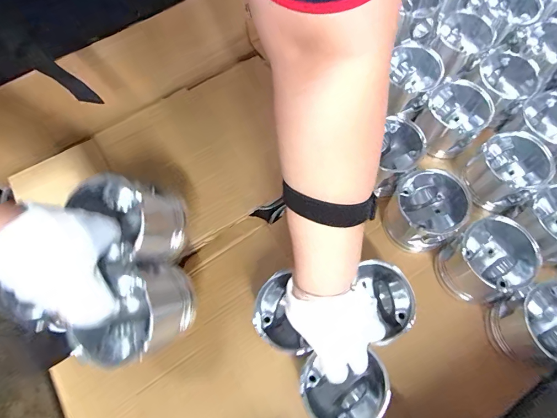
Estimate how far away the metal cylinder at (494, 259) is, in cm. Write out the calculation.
Edge pixels: (451, 294), (526, 230)
Physical size ≈ 13.0 cm
Size in the image = sqrt((526 - 451)^2 + (294 - 230)^2) = 99 px
Focal length ≈ 340 px
Distance = focal length * physical size / size in the image = 340 * 13.0 / 99 = 44.6 cm
